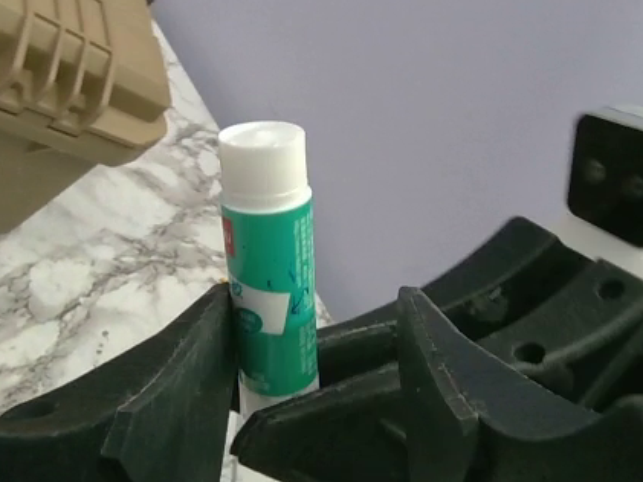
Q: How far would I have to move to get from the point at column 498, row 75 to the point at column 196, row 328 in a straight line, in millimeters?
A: I'd say 716 millimeters.
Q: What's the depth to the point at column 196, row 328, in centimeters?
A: Depth: 11.4 centimeters.
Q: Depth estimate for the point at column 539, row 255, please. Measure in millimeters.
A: Looks like 192 millimeters.
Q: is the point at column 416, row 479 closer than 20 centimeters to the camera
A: Yep
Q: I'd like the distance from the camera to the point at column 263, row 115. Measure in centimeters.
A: It's about 90.1 centimeters away.
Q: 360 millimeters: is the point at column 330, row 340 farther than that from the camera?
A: Nope
